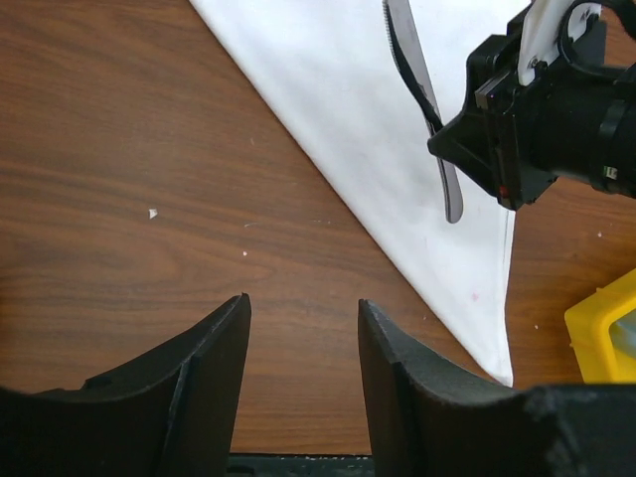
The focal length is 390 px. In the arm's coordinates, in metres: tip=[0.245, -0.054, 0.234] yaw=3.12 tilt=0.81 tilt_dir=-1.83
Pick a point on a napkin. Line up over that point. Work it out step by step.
Napkin: at (358, 119)
Where the gripper would land: (255, 254)
Offset right in the image ≈ 0.099 m
Offset up in the image ≈ 0.130 m
Image right, in the arm's axes = (cos(yaw), sin(yaw)) = (cos(3.12), sin(3.12)) = (-1.000, 0.022)
Image up, in the arm's axes = (-sin(yaw), cos(yaw)) = (-0.022, -1.000)
Move = offset right × image right + offset up × image up = 0.099 × (-1.000, 0.022) + 0.130 × (-0.022, -1.000) = (-0.102, -0.128) m
New position = tip + move = (0.245, -0.054) + (-0.102, -0.128) = (0.143, -0.182) m
Length of the move = √((-0.102)² + (-0.128)²) = 0.164 m
Lined up to begin with (within 0.02 m)? 0.164 ≥ 0.02, so no
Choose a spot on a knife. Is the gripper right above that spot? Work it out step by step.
Knife: at (415, 65)
Where the gripper would land: (255, 254)
Offset right in the image ≈ 0.102 m
Offset up in the image ≈ 0.140 m
Image right, in the arm's axes = (cos(yaw), sin(yaw)) = (cos(3.12), sin(3.12)) = (-1.000, 0.022)
Image up, in the arm's axes = (-sin(yaw), cos(yaw)) = (-0.022, -1.000)
Move = offset right × image right + offset up × image up = 0.102 × (-1.000, 0.022) + 0.140 × (-0.022, -1.000) = (-0.105, -0.138) m
New position = tip + move = (0.245, -0.054) + (-0.105, -0.138) = (0.140, -0.192) m
Length of the move = √((-0.105)² + (-0.138)²) = 0.173 m
Lined up (within 0.02 m)? 0.173 ≥ 0.02, so no
